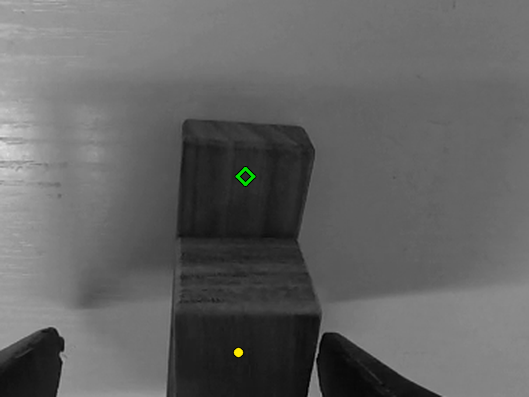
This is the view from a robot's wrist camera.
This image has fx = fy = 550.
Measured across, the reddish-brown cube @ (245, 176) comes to 1.1 inches.
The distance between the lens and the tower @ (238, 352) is 4.5 inches.
